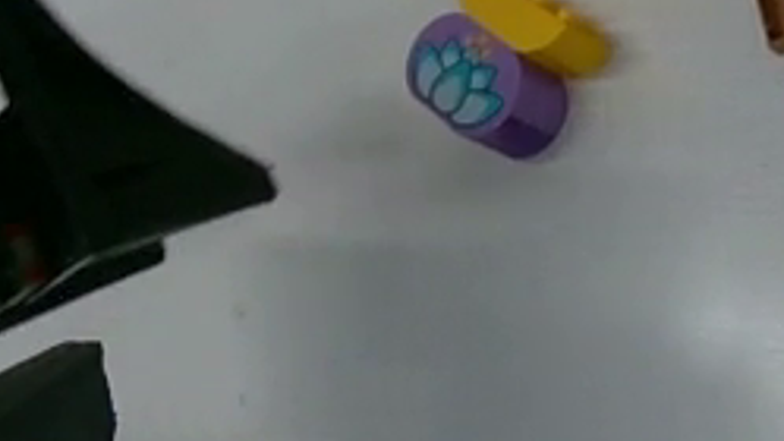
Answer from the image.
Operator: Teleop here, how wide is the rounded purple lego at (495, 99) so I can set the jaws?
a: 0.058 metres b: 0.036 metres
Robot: b
